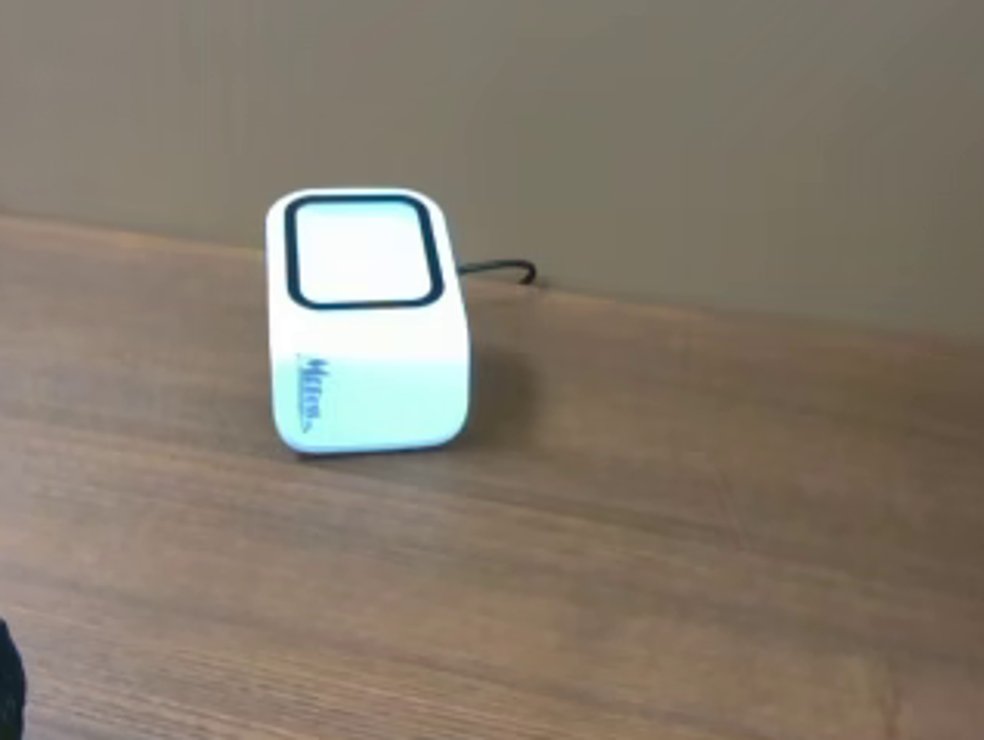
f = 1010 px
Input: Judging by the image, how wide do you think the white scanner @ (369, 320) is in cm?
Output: Maybe 8.6 cm.
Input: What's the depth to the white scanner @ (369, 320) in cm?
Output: Depth: 44.8 cm.
